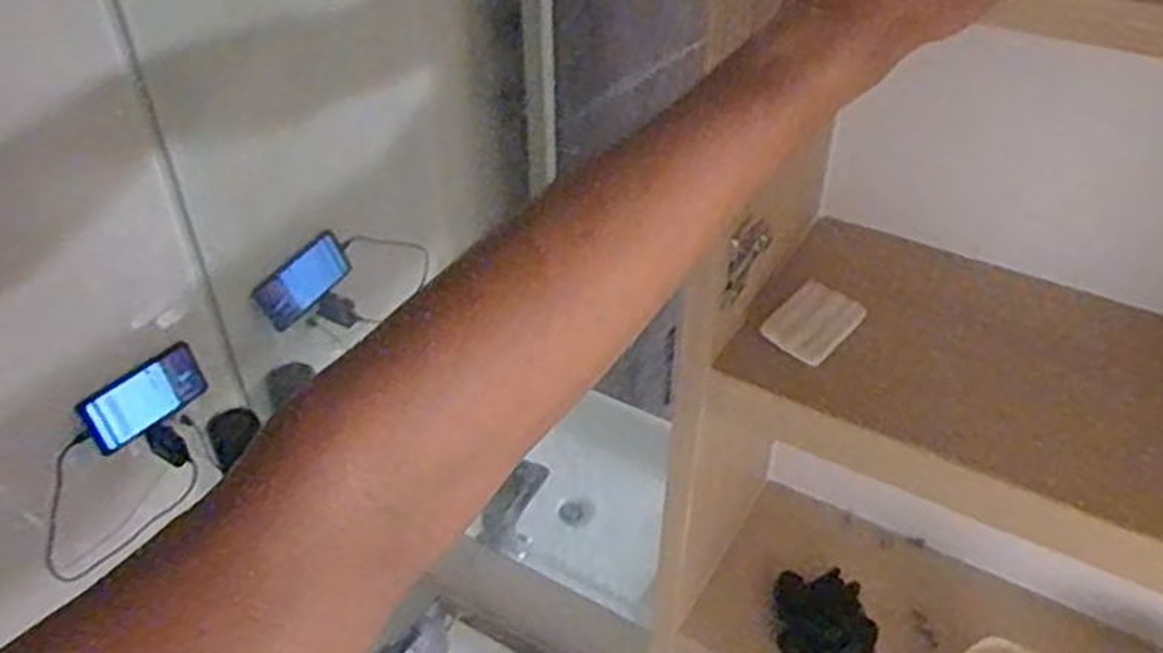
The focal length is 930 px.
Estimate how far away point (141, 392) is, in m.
1.258
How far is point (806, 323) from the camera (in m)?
0.613
